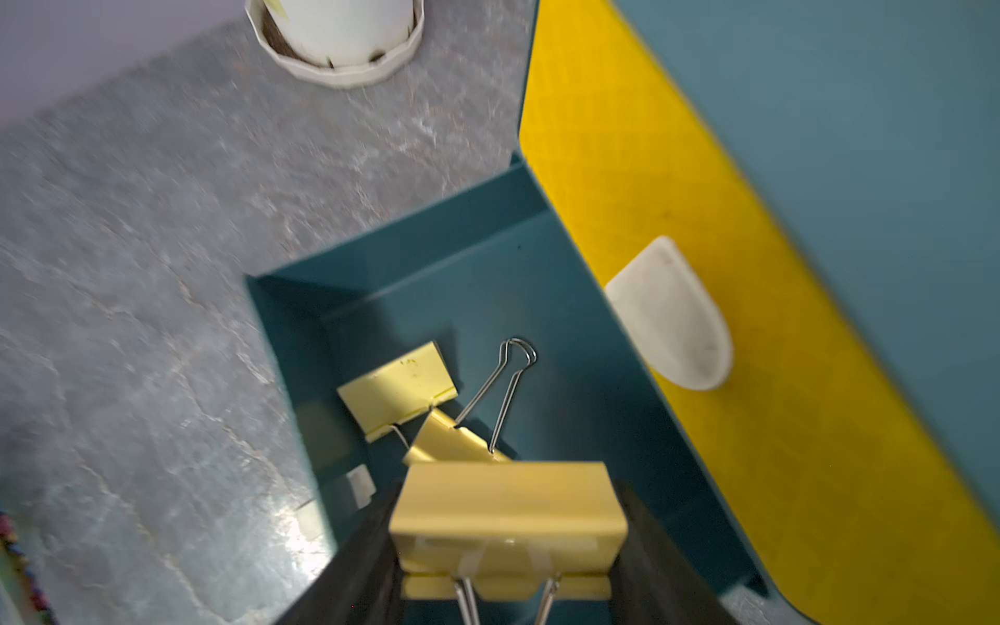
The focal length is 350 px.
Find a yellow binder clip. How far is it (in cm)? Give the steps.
Pixel: (508, 514)
Edges: (393, 542), (625, 542)
Size in pixels = 625 - 393 = 232 px
Real size ≈ 4.7 cm
Distance = focal length · real size / size in pixels = 350 · 4.7 / 232 = 7.1 cm
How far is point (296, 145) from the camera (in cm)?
31.2
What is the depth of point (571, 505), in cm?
7.4
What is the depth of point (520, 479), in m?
0.079
